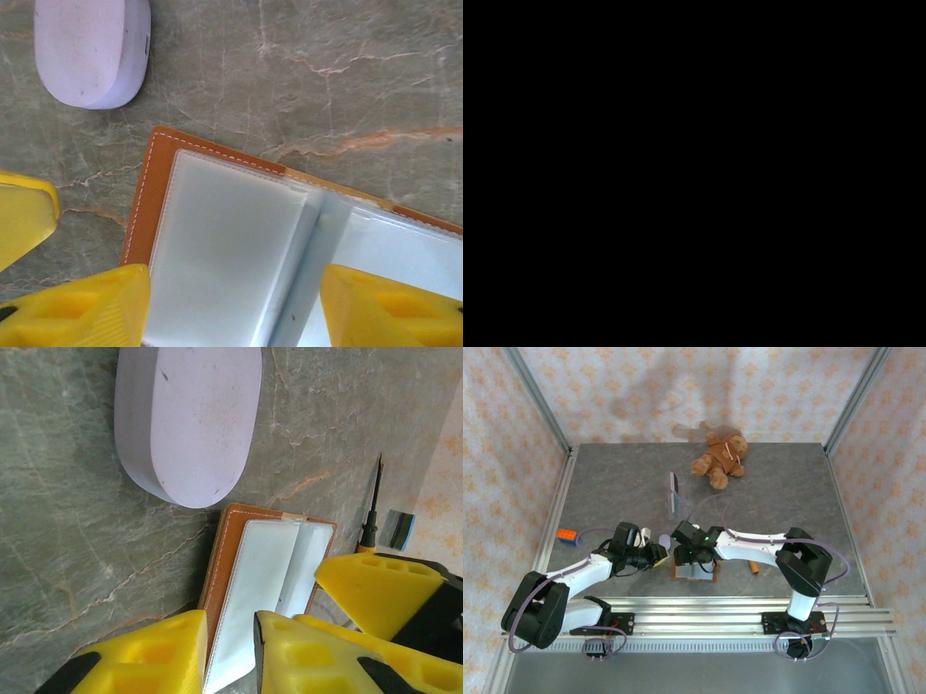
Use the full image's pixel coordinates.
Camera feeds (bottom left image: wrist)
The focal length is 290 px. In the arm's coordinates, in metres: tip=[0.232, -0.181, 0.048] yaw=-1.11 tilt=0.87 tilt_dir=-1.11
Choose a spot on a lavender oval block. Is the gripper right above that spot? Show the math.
Lavender oval block: at (195, 418)
Where the gripper would land: (159, 580)
Gap right in the image ~ 0.002 m
Gap up in the image ~ 0.064 m
Image right, in the arm's axes = (cos(yaw), sin(yaw)) = (cos(-1.11), sin(-1.11)) = (0.445, -0.896)
Image up, in the arm's axes = (-sin(yaw), cos(yaw)) = (0.896, 0.445)
Move = gap right * image right + gap up * image up = 0.002 * (0.445, -0.896) + 0.064 * (0.896, 0.445) = (0.058, 0.027) m
Target = tip + move = (0.232, -0.181) + (0.058, 0.027) = (0.290, -0.154) m
Length of the move = sqrt(0.058**2 + 0.027**2) = 0.064 m
Lined up (within 0.02 m)? 0.064 >= 0.02, so no
